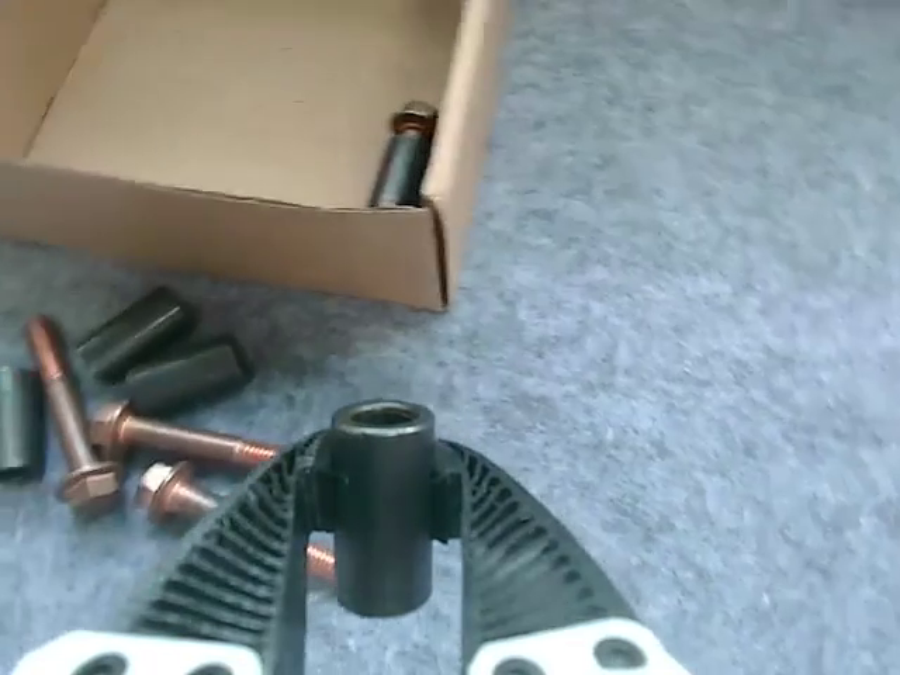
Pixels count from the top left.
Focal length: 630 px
1. In the real world, how long is the black sleeve at (381, 506)? Use meters. Tell me briefly.
0.040 meters end to end.
2. How far does the camera sit from the sleeves at (191, 378)? Use meters. Answer in a sentence.
I'd estimate 0.206 meters.
3. Is the black sleeve at (381, 506) more than 0.031 meters in width? Write 1 for yes and 0 for no.
0
